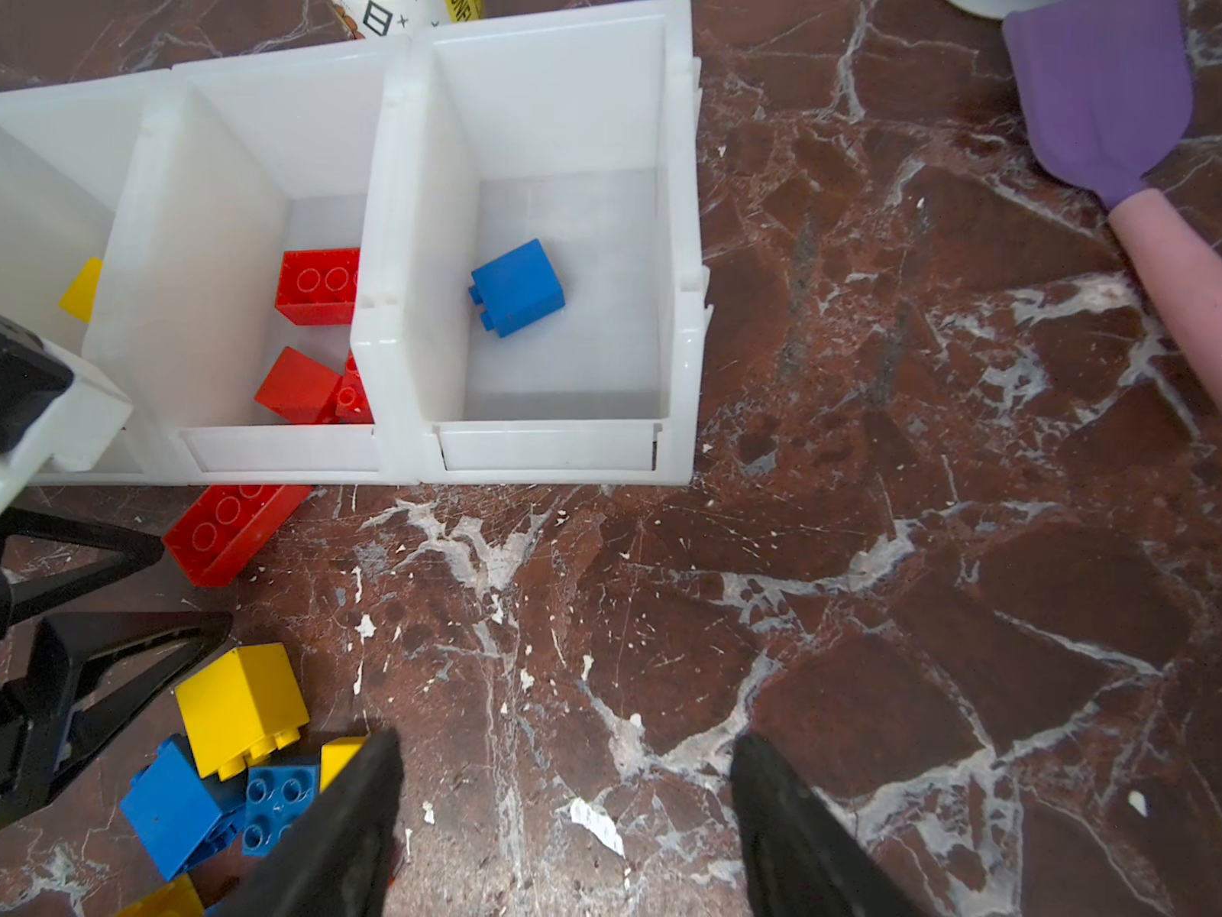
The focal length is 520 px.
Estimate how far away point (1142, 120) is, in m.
0.24
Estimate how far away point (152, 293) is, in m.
0.22
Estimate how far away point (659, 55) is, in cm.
22.5
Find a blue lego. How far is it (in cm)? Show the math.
Location: (519, 291)
Edges: (484, 305), (553, 271)
Size in pixels = √((553 − 484)² + (305 − 271)²) = 77 px
True size ≈ 3.8 cm
Distance from the camera = focal length × true size ÷ size in pixels = 520 × 3.8 ÷ 77 = 25.7 cm
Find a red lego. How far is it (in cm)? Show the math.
Location: (229, 523)
Edges: (204, 492), (263, 545)
Size in pixels = √((263 − 204)² + (545 − 492)²) = 79 px
True size ≈ 3.8 cm
Distance from the camera = focal length × true size ÷ size in pixels = 520 × 3.8 ÷ 79 = 25.0 cm
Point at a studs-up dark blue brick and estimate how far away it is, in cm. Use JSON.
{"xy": [280, 788], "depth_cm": 21.8}
